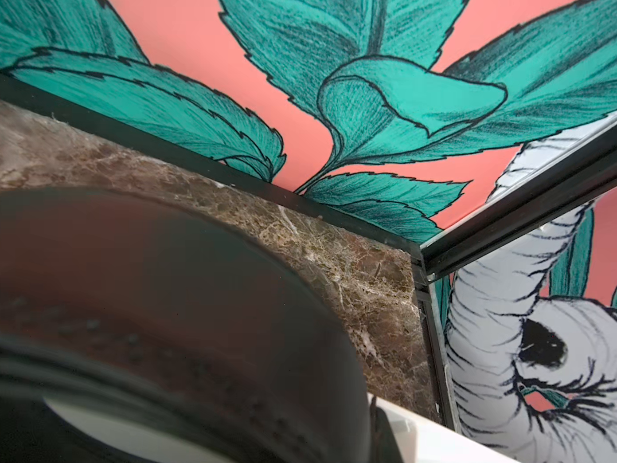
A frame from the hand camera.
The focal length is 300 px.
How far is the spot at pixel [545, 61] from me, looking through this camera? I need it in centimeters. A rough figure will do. Its depth is about 19 cm.
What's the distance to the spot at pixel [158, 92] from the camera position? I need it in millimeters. Close to 220 mm.
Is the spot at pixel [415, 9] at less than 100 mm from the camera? nope
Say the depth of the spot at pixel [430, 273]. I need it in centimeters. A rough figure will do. That's 34 cm.
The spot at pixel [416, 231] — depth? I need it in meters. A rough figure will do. The camera is 0.33 m from the spot at pixel [416, 231].
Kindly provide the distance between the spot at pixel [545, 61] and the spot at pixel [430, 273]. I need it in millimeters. Around 212 mm, point to point.
